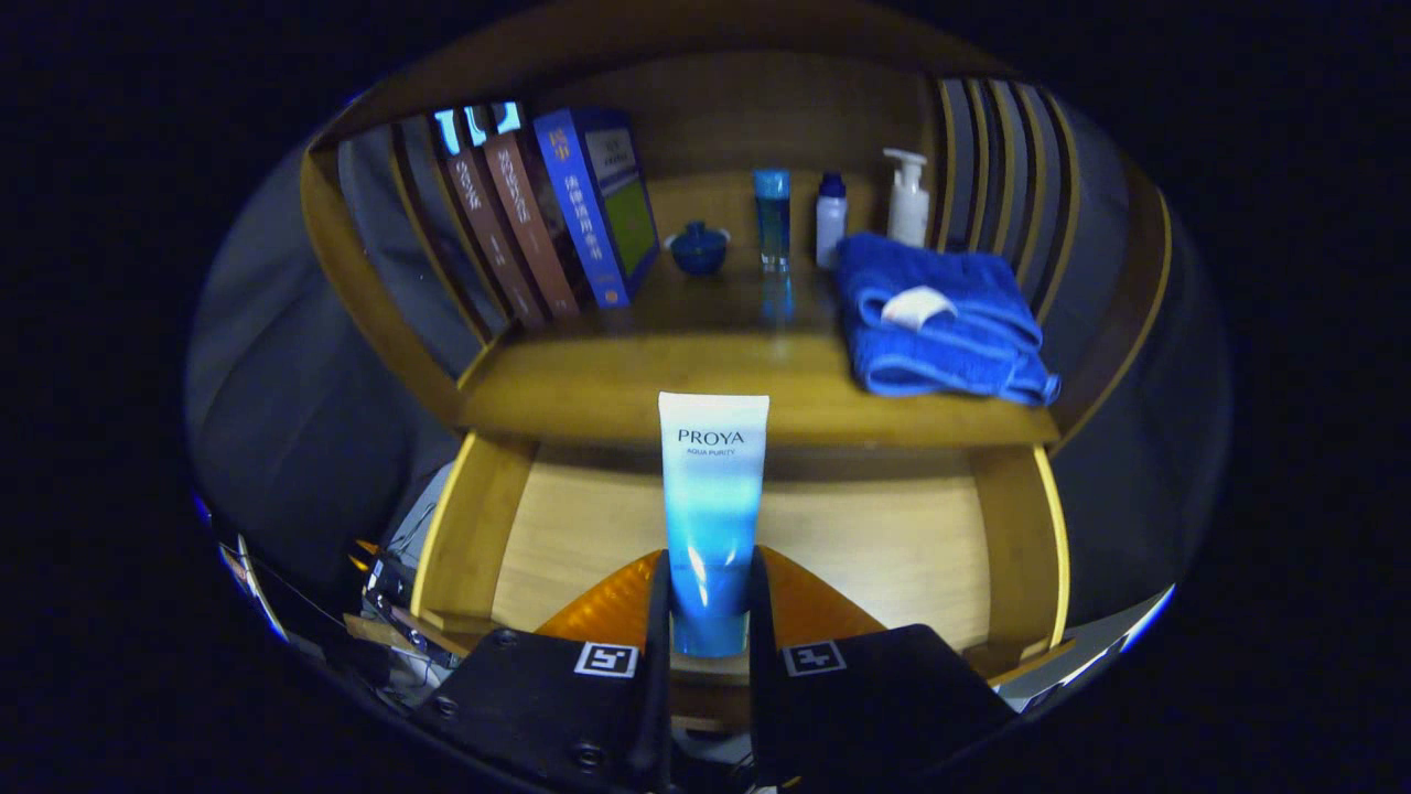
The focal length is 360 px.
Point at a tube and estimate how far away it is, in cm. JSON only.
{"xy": [711, 496], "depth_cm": 13.1}
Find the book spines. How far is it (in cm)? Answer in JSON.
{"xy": [573, 210], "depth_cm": 26.2}
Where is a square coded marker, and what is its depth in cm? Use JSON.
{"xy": [605, 660], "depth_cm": 5.7}
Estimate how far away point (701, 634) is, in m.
0.12
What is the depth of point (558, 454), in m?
0.37
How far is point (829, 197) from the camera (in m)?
0.29
